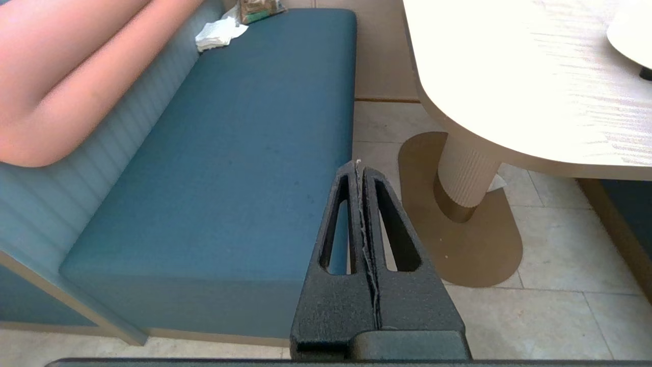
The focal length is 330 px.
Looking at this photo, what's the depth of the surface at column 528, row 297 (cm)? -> It's 105.2 centimetres away.
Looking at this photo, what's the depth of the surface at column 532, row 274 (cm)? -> It's 110.1 centimetres away.
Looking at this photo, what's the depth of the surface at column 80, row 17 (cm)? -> It's 53.7 centimetres away.
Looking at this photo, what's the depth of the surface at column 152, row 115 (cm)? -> It's 82.3 centimetres away.
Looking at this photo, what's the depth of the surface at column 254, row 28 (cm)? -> It's 117.7 centimetres away.
